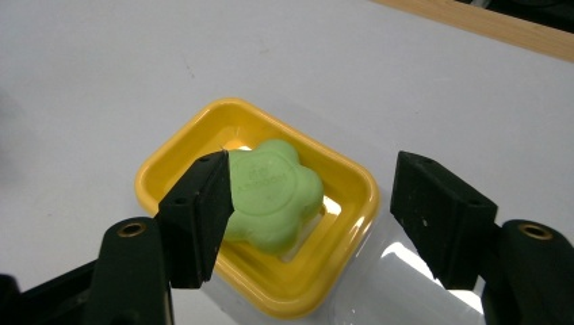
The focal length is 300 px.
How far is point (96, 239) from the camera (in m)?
0.195
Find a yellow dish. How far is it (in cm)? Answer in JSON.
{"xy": [286, 287], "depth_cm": 15.7}
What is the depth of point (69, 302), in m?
0.061
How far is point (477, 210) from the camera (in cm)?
6.7
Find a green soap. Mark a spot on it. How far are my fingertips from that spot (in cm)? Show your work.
Where the fingertips would meet: pixel (309, 179), depth: about 11.2 cm
Green soap: pixel (275, 186), depth: about 15.5 cm
Forward = object depth - fingertip depth = 15.5 - 11.2 = 4.3 cm
Right of the fingertips: about -1.5 cm
Down from the fingertips: about 0.6 cm
Straight-line distance = sqrt(forward^2 + right^2 + down^2) = sqrt(4.3^2 + (-1.5)^2 + 0.6^2) = 4.6 cm
